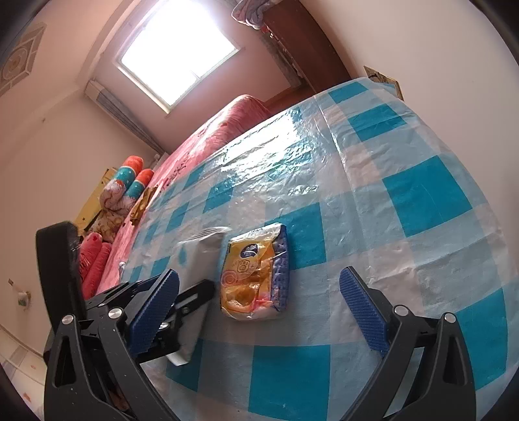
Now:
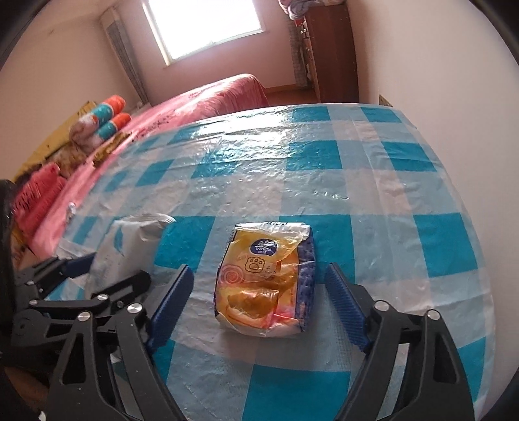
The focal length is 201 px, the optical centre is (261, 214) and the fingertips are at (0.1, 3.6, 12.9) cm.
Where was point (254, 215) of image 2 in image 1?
[246, 228]
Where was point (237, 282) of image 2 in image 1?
[233, 282]
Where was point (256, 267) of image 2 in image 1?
[244, 268]
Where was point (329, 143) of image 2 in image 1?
[301, 142]
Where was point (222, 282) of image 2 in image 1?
[222, 284]
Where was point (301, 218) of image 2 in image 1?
[280, 218]
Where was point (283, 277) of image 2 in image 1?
[262, 270]
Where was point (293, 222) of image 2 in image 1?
[269, 224]
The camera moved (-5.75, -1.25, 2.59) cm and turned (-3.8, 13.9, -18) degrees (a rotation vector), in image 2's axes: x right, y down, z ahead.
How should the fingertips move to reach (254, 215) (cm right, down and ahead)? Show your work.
Match in image 1: (246, 228)
Lens distortion: small
Corrected for the turn = (246, 228) rotated by (3.8, -13.9, 18) degrees = (194, 202)
Shift in x = 194 - 254 = -60 px
Pixels from centre = 194 - 261 = -67 px
Depth = (focal length × move right - pixels from centre × move ahead) / shift = (201 × (-5.75) - (-67) × 2.59) / (-60) = (-1155.75 - (-173.53)) / (-60) = -982.22 / (-60) = 16.4 cm
Right of the camera = (x - centre x) × depth / focal length = (254 - 261) × 16.4 / 201 = -0.6 cm
Down from the camera = (y - centre y) × depth / focal length = (215 - 214) × 16.4 / 201 = 0.1 cm
From the fingertips = (right, down, depth) - fingertips = (-0.6, 0.1, 16.4) - (0.1, 3.6, 12.9) = (-0.7, -3.5, 3.5) cm
If I closed now, would that point be between the fingertips? no
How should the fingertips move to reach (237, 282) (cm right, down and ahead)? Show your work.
Match in image 1: (233, 282)
Lens distortion: small
Corrected for the turn = (233, 282) rotated by (3.8, -13.9, 18) degrees = (163, 252)
Shift in x = 163 - 237 = -74 px
Pixels from centre = 163 - 261 = -98 px
Depth = (focal length × move right - pixels from centre × move ahead) / shift = (201 × (-5.75) - (-98) × 2.59) / (-74) = (-1155.75 - (-253.82)) / (-74) = -901.93 / (-74) = 12.2 cm
Right of the camera ≈ -1.5 cm
Down from the camera ≈ 4.3 cm
From the fingertips = (right, down, depth) - fingertips = (-1.5, 4.3, 12.2) - (0.1, 3.6, 12.9) = (-1.6, 0.7, -0.7) cm
If I closed now, would that point be between the fingertips? yes
